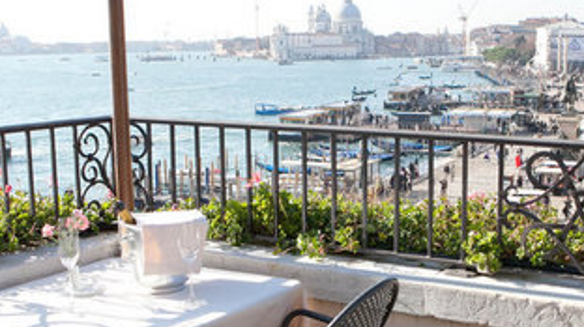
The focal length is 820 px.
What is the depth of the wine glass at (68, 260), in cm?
357.8
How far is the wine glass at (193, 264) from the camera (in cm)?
365.0
